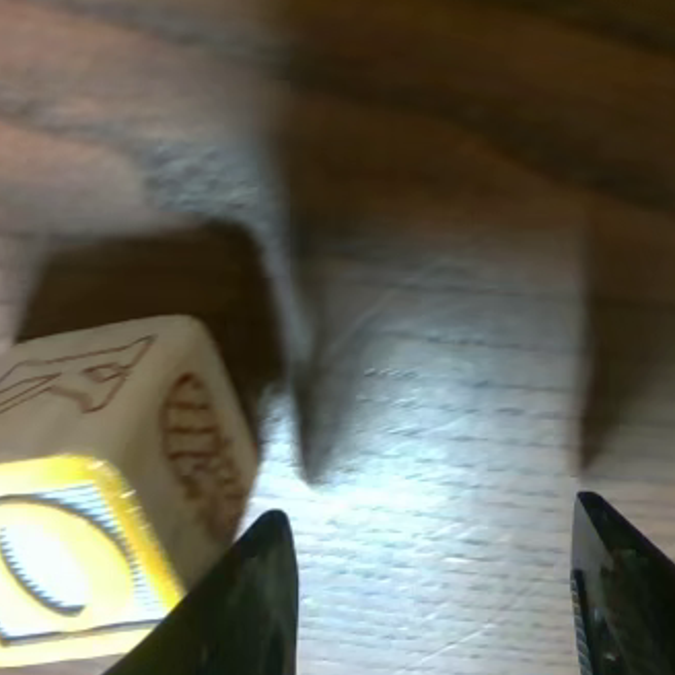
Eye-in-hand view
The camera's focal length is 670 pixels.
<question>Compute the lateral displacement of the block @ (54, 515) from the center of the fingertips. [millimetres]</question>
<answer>left: 38mm</answer>
